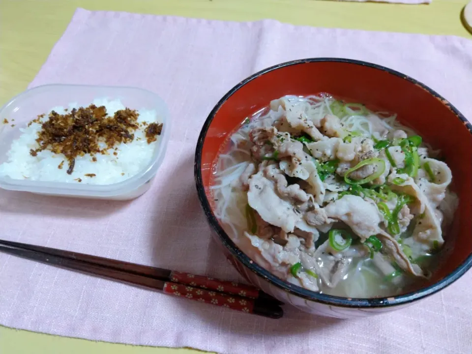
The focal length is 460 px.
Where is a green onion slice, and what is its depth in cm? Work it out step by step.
Location: (368, 178)
Endpoints: (344, 180), (384, 162)
Size in pixels = √((384 - 344)² + (180 - 162)²) = 44 px
Real size ≈ 2.9 cm
Distance = focal length · real size / size in pixels = 460 · 2.9 / 44 = 30.3 cm
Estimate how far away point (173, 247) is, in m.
0.36
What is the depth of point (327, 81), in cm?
38.0
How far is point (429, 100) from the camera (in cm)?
34.0
